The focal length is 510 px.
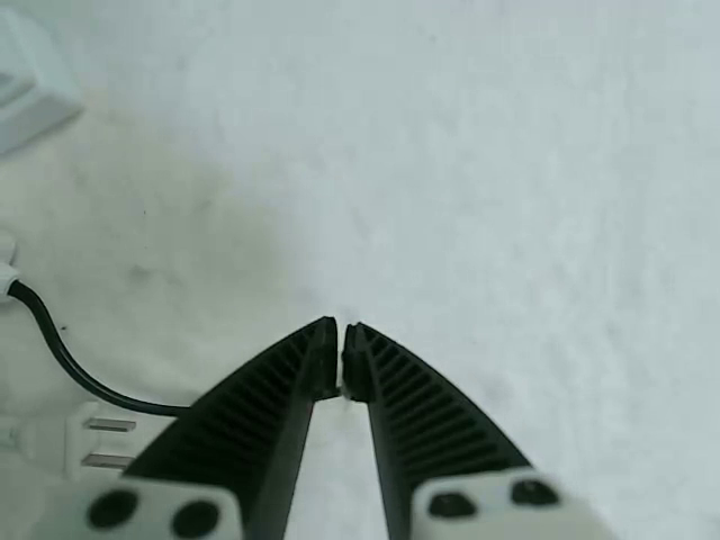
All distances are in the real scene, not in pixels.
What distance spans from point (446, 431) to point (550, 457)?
0.320 feet

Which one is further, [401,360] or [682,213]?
[682,213]

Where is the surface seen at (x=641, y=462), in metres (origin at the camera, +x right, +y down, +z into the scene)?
(0.092, 0.065, 0.173)

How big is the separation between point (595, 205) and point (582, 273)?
0.074 ft

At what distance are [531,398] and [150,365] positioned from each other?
128 millimetres

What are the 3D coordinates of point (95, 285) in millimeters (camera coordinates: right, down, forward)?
(-91, 5, 167)

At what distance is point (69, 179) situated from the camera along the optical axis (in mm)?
163

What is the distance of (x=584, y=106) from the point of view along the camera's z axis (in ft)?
0.531

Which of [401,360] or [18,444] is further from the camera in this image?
[18,444]

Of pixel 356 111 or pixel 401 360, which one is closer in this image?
pixel 401 360

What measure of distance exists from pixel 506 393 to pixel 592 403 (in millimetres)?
29

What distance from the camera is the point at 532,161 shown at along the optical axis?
16.3 cm

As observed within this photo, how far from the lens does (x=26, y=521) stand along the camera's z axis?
175 millimetres

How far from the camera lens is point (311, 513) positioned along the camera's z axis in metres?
0.175

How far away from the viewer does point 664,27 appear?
159 mm

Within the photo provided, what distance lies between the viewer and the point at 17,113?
0.479 ft

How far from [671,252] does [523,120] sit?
0.212 ft

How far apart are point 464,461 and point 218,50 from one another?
140 millimetres

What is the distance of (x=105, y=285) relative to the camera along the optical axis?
167mm

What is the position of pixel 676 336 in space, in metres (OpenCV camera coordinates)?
(0.101, 0.022, 0.169)

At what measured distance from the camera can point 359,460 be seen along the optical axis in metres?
0.173
